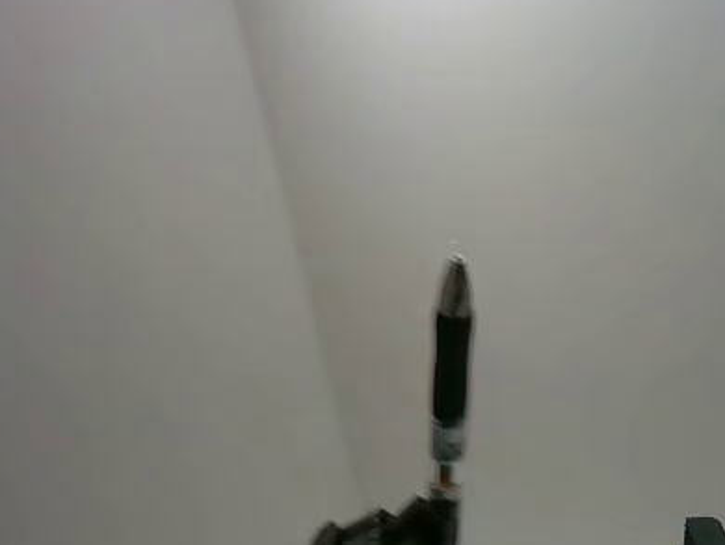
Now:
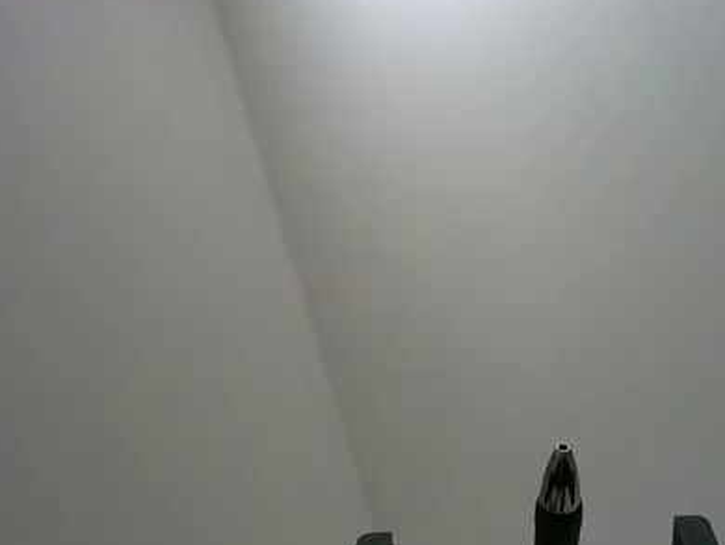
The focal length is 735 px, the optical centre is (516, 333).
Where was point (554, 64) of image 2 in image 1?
out of view
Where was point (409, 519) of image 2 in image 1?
[375, 426]
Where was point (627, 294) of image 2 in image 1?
[590, 213]
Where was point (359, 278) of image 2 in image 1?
[340, 187]
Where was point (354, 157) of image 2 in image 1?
[340, 65]
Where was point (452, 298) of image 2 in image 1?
[427, 210]
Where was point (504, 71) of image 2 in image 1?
out of view
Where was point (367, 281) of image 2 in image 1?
[347, 191]
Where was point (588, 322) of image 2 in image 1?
[552, 239]
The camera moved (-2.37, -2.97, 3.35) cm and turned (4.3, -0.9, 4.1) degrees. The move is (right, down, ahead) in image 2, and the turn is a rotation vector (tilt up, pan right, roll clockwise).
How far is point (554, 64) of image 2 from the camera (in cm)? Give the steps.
In image 1: out of view, so can't triangulate
Depth by eye ≈ 61.0 cm
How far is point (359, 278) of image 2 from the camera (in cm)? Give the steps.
In image 1: (340, 187)
Lens distortion: small
Without the rotation = (340, 187) rotated by (-4.3, 0.9, -4.1) degrees = (346, 256)
Shift in y = 256 - 278 = -22 px
Pixels from centre = 256 - 333 = -77 px
Depth = (focal length * move down - pixels from centre * move ahead) / shift = (735 * (-2.97) - (-77) * 3.35) / (-22) = (-2182.95 - (-257.95)) / (-22) = -1925 / (-22) = 87.5 cm
